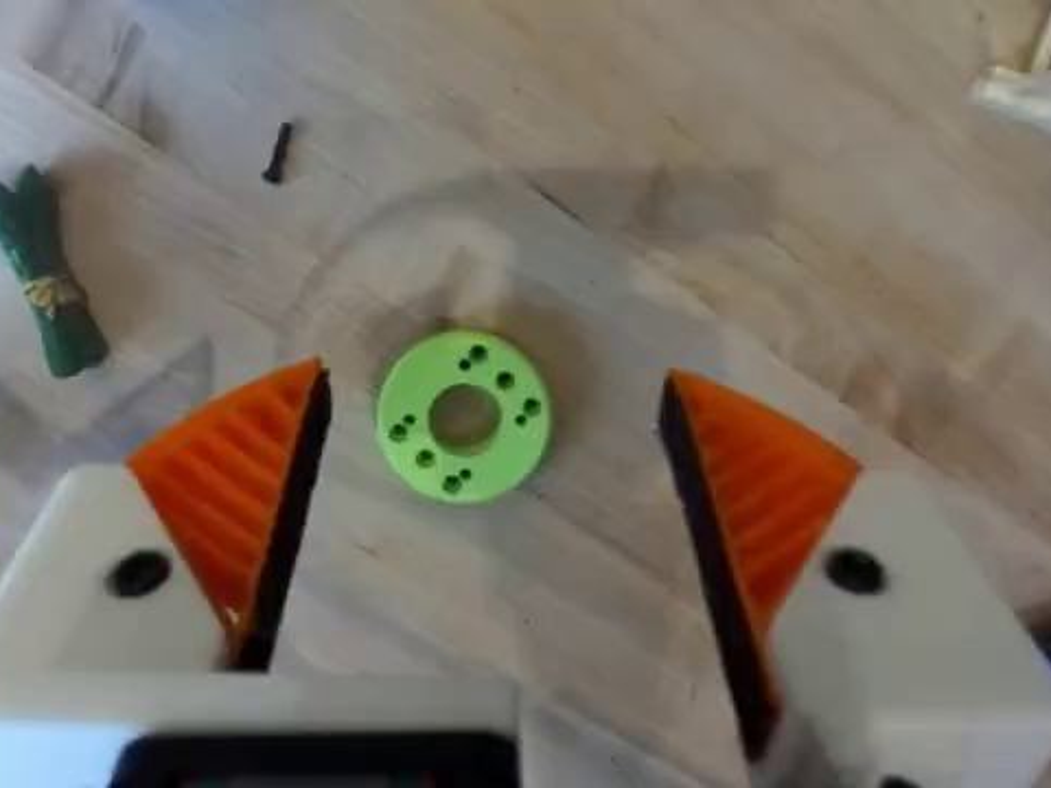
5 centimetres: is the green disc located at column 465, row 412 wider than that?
yes

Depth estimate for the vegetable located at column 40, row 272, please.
38.7 centimetres or so.

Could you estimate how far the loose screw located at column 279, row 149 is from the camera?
The loose screw located at column 279, row 149 sits about 39.7 centimetres away.

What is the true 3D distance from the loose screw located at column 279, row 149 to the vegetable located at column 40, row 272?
12.9 centimetres

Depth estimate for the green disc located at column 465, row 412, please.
The green disc located at column 465, row 412 sits about 41.8 centimetres away.

